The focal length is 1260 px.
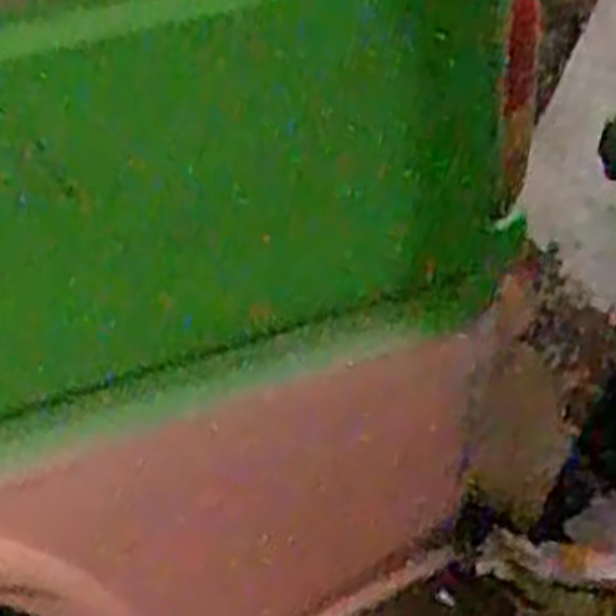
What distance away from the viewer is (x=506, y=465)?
176.1 cm

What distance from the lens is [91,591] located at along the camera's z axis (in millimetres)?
1181

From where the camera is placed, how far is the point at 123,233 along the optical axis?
80.0cm

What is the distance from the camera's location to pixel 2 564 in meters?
1.130

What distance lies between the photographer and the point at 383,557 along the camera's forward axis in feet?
4.547

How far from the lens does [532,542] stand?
6.308 feet

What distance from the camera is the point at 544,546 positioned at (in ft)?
6.281

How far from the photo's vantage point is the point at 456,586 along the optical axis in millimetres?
1949

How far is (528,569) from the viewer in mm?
1900
